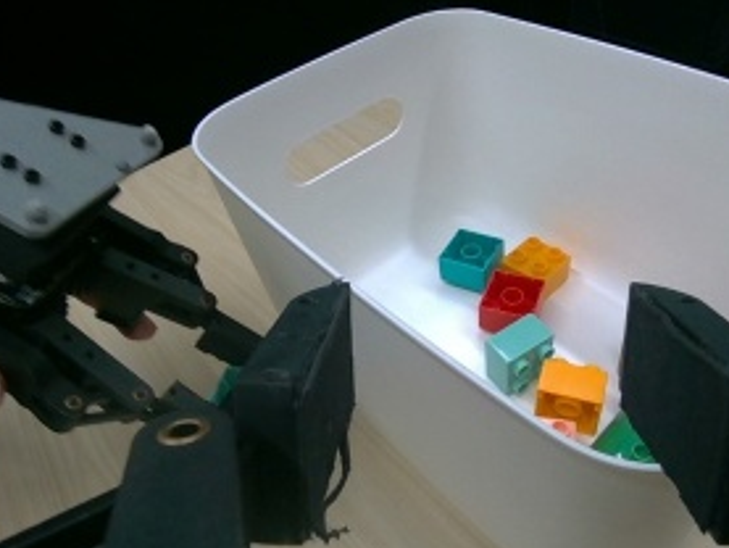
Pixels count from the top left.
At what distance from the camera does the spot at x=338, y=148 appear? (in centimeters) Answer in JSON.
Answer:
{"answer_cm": 52.0}
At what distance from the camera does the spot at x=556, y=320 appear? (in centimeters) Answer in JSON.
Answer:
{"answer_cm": 33.0}
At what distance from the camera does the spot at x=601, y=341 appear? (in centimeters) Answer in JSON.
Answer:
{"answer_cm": 31.2}
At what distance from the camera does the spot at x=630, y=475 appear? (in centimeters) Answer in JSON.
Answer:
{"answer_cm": 12.3}
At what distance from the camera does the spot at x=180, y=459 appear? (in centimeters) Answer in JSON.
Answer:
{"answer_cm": 6.3}
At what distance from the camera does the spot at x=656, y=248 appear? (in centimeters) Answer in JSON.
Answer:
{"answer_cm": 29.5}
